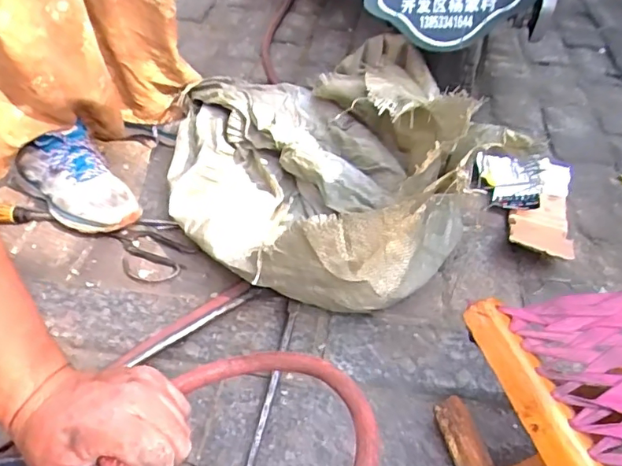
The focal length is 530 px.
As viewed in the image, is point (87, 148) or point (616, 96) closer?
point (87, 148)

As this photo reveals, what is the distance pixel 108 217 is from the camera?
755 mm

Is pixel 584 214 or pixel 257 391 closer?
pixel 257 391

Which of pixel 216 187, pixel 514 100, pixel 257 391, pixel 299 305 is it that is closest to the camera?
pixel 257 391

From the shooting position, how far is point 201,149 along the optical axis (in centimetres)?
78.2

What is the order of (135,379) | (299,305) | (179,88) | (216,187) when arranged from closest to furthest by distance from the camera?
1. (135,379)
2. (299,305)
3. (216,187)
4. (179,88)

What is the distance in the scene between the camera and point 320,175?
743 millimetres

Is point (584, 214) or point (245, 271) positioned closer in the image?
point (245, 271)

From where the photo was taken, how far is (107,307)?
26.75 inches

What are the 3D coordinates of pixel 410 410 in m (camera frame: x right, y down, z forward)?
(0.110, 0.196, 0.579)

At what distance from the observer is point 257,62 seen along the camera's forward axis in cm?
121.8

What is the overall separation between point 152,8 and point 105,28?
0.268ft

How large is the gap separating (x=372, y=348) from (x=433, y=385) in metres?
0.08

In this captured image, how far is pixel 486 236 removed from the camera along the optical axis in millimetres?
796

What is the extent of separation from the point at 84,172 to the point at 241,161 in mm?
236

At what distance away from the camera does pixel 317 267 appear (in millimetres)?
552

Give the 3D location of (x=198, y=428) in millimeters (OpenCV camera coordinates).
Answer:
(-120, 209, 561)

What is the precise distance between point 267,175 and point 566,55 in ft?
3.16

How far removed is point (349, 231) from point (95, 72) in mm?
452

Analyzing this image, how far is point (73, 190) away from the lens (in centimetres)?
77.4

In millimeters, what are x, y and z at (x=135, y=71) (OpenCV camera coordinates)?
(-282, -260, 845)

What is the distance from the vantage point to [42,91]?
686 millimetres

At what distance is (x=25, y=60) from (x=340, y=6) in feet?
3.52
